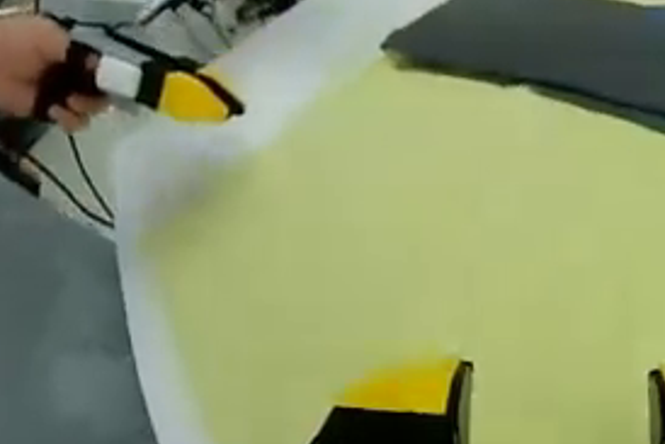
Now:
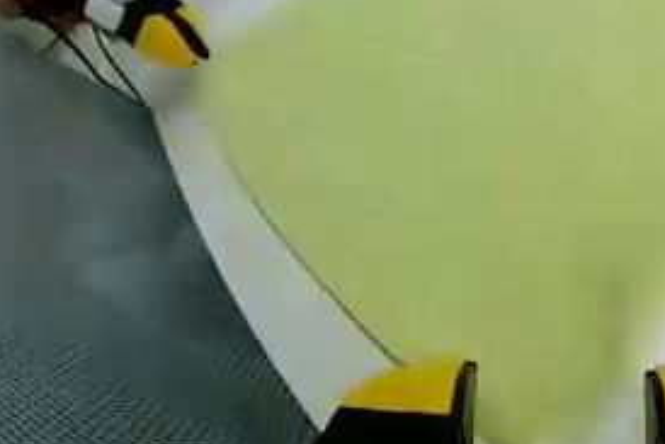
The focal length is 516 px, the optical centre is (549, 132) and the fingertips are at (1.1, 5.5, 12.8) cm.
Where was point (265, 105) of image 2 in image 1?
[228, 298]
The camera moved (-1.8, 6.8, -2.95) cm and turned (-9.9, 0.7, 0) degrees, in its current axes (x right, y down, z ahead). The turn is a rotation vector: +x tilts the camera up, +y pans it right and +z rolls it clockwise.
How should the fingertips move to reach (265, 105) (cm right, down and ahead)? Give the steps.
Match in image 1: (228, 298)
Lens distortion: too large to triangulate
Estimated depth: about 26.8 cm
Right of the camera: about -16.6 cm
Down from the camera: about -1.6 cm
From the fingertips = (right, down, depth) - fingertips = (-16.6, -1.6, 26.8) - (1.1, 5.5, 12.8) = (-17.7, -7.1, 14.0) cm
Between the fingers? no
